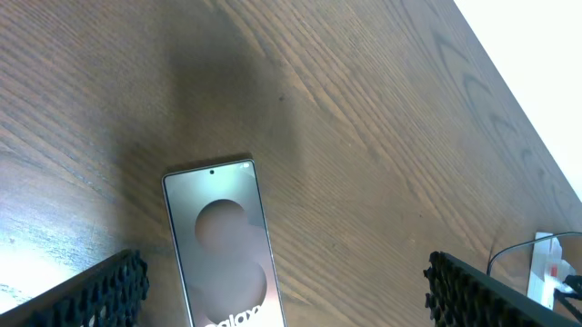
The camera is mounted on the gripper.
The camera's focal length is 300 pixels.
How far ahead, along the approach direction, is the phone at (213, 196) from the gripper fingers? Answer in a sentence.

Counting only the direction the gripper points, the phone at (213, 196) is ahead of the jaw tips by 0.133 m.

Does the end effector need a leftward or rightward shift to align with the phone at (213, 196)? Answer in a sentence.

Aligning the TCP with the phone at (213, 196) requires a shift to the left.

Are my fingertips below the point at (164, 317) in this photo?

No.

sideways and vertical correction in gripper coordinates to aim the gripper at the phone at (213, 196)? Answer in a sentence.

To line the gripper up with the phone at (213, 196) in its own frame, it should move 0.064 m to the left and 0.057 m down.

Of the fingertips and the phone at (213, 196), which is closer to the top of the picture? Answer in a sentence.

The phone at (213, 196) is nearer the top of the picture than the fingertips.

